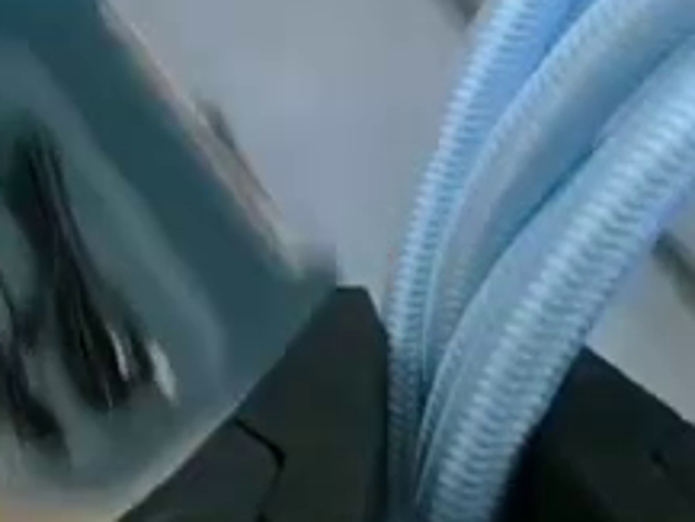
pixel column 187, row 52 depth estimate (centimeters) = 157
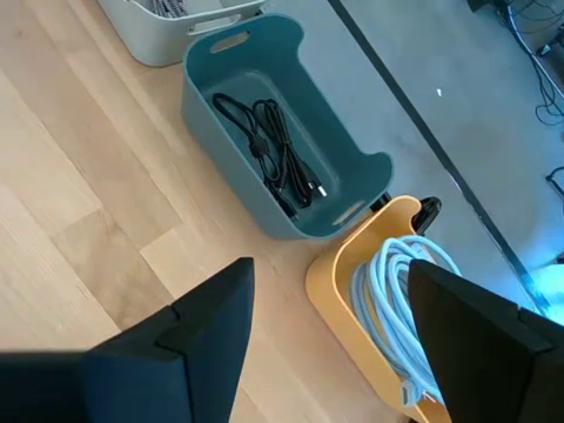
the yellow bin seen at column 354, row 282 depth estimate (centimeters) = 35
